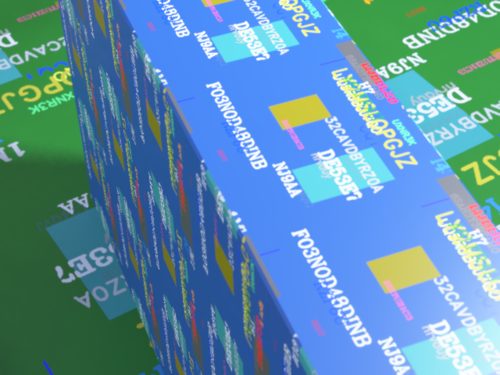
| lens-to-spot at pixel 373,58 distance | 66 cm. |
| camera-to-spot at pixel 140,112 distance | 37 cm. |
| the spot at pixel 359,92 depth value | 32 cm. |
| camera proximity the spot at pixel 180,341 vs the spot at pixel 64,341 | The spot at pixel 180,341. |
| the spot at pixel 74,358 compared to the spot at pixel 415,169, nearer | The spot at pixel 415,169. |
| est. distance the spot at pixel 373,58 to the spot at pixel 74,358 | 27 cm. |
